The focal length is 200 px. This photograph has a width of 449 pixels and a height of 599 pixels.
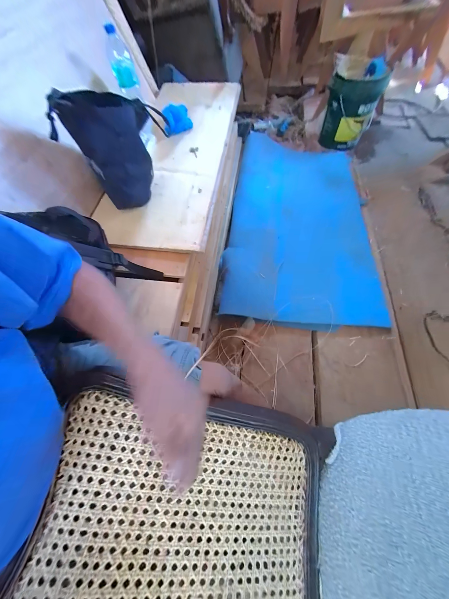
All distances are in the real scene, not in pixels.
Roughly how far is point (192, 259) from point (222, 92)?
1.077 m

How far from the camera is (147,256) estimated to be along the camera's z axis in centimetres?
58.3

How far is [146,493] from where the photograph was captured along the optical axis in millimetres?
294

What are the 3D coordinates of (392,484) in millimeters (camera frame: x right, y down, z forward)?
(240, 264, 283)

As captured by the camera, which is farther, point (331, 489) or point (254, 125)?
point (254, 125)

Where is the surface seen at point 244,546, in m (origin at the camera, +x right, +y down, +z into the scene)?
(0.032, 0.390, 0.314)

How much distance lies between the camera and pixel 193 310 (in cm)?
60.7

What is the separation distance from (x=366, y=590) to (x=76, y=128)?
3.420ft

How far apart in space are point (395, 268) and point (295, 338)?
1.903 ft

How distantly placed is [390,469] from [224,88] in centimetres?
157.1

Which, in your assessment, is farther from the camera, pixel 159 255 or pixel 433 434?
pixel 159 255

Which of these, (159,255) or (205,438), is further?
(159,255)

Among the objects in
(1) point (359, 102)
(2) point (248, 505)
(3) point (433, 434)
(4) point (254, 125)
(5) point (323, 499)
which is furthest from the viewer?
(4) point (254, 125)

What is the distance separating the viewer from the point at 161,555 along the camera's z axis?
0.911 ft

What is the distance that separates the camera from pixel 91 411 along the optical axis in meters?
0.297

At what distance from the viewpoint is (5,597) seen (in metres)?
0.231

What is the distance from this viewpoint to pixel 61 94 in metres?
0.463

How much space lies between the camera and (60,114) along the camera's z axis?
48.6 centimetres

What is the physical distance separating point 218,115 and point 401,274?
41.32 inches

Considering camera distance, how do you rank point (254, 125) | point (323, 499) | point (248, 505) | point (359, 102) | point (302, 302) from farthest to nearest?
point (254, 125)
point (359, 102)
point (302, 302)
point (323, 499)
point (248, 505)

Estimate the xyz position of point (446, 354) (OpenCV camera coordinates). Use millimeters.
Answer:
(834, 208, 745)

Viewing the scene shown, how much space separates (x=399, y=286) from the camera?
33.58 inches

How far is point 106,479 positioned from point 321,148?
1.959 m
